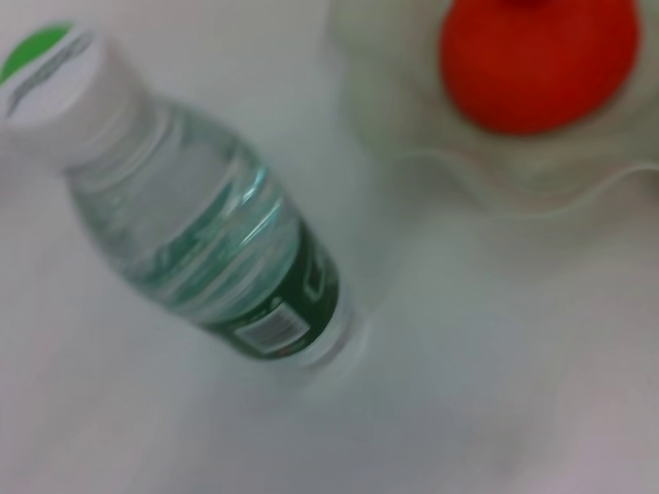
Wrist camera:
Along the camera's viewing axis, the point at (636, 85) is 29.5 centimeters out.
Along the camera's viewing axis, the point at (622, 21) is 26.5 centimeters out.
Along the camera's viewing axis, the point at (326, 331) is 26.4 centimeters out.
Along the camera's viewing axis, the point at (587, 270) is 26.9 centimeters out.
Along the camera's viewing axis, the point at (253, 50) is 38.0 centimeters out.
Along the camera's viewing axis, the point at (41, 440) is 31.0 centimeters out.
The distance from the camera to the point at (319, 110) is 34.7 centimeters.
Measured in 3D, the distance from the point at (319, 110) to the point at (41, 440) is 22.2 centimeters.
